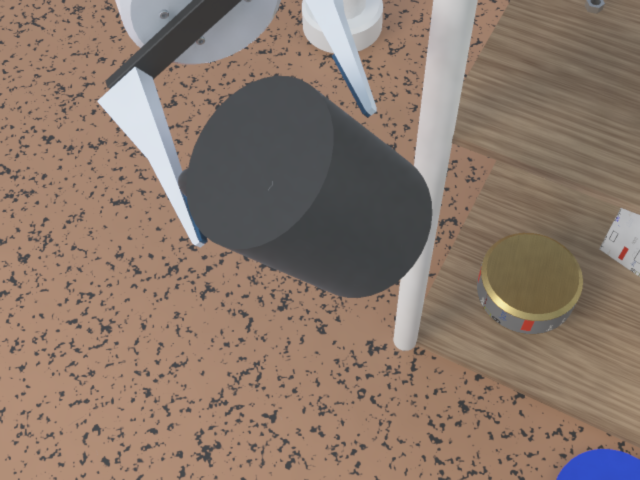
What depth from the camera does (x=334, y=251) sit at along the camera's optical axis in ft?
0.986

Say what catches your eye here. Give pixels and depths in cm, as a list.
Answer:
- mug (306,190): 27.8 cm

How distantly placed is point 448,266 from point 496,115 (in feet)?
0.938

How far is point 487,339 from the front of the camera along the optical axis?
0.683 m

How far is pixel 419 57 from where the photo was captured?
86.3 centimetres

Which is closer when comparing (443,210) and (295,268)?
(295,268)

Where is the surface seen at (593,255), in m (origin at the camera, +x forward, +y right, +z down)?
(0.722, 0.247, 0.014)

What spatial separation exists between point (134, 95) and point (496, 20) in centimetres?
59.1

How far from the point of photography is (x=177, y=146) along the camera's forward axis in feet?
2.656

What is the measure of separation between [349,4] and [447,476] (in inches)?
18.87

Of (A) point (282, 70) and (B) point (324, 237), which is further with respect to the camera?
(A) point (282, 70)

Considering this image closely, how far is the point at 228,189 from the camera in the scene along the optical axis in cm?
29.9

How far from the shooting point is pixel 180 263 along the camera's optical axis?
739 mm

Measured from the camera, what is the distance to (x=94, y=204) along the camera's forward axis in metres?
0.776

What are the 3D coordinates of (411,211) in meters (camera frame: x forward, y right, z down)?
(0.324, 0.037, -0.012)

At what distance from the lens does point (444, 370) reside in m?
0.677

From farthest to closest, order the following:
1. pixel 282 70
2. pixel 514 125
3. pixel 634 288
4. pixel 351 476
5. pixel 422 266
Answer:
pixel 282 70, pixel 634 288, pixel 351 476, pixel 422 266, pixel 514 125

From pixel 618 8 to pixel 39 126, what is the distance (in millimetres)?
582
